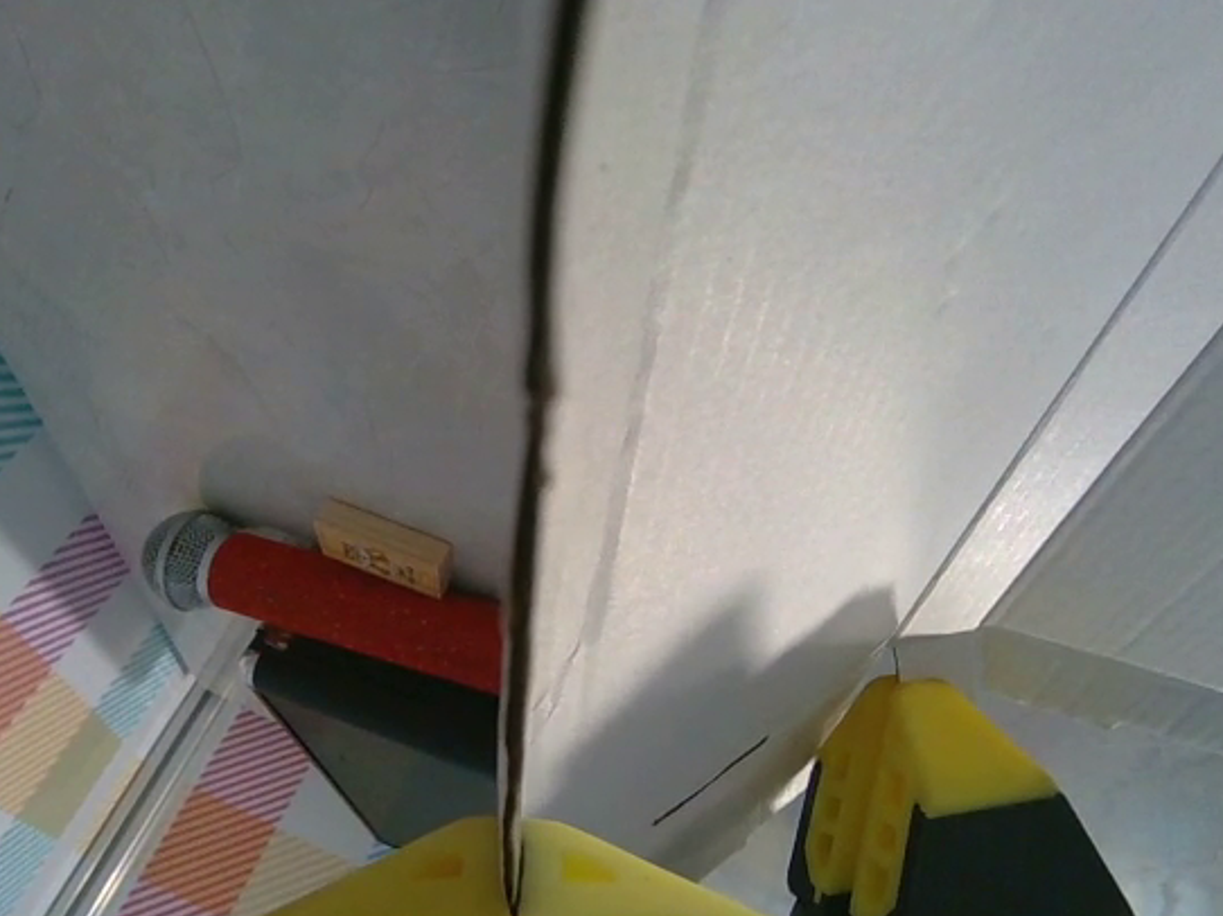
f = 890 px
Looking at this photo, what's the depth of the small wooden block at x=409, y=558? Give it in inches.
14.9 inches.
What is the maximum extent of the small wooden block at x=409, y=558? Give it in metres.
around 0.062 metres
